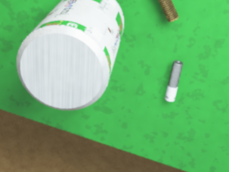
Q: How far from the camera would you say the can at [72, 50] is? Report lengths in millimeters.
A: 256 mm
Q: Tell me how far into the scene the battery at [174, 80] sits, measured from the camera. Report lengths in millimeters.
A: 380 mm
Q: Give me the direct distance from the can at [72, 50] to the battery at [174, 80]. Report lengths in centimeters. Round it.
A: 15 cm
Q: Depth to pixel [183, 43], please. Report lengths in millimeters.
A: 371 mm
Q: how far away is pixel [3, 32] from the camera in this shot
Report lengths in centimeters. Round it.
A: 39 cm
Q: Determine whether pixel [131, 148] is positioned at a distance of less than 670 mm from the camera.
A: Yes
